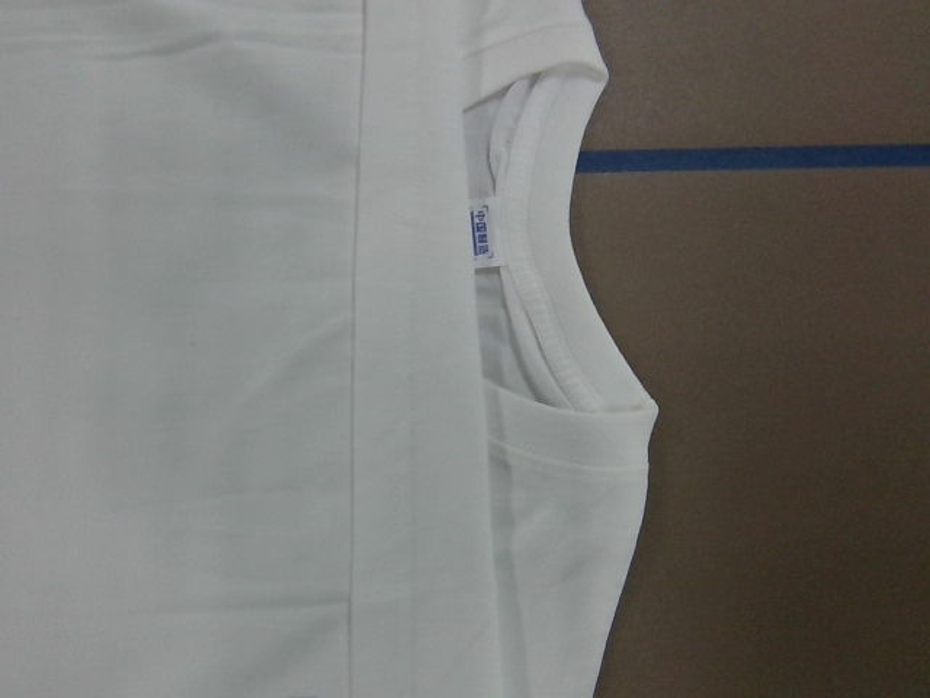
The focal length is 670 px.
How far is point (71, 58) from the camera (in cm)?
28.6
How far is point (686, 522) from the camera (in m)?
0.26
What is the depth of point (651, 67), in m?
0.29
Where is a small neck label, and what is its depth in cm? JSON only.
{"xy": [486, 231], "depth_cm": 27.6}
